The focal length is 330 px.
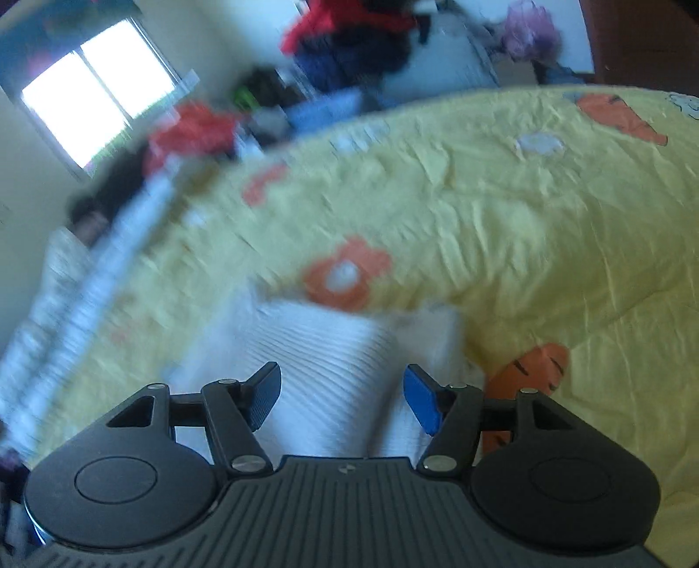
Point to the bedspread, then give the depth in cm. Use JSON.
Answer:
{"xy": [502, 218], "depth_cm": 25.9}

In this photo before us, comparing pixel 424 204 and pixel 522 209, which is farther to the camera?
pixel 424 204

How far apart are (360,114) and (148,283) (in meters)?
0.55

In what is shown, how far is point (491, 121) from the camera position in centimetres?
36.3

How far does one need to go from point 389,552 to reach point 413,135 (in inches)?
18.17

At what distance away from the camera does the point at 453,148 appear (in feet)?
1.14

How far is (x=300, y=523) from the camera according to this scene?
1.67 inches

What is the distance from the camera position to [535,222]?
0.775ft

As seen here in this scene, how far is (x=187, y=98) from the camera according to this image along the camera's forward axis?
173.5cm

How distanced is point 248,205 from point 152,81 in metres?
2.28

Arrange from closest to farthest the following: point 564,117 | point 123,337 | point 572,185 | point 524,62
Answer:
point 572,185
point 564,117
point 123,337
point 524,62

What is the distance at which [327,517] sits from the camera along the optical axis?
0.143 feet

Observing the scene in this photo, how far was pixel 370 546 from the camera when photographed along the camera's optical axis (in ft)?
0.12

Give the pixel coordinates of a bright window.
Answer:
(91, 101)

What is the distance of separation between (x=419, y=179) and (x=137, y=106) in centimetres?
240.0

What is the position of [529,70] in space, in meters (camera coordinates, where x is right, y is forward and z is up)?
(0.913, 1.158, 1.118)

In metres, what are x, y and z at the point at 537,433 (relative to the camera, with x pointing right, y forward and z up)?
(0.044, 0.061, -0.032)

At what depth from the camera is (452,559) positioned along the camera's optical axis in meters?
0.03

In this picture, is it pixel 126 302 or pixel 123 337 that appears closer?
pixel 123 337
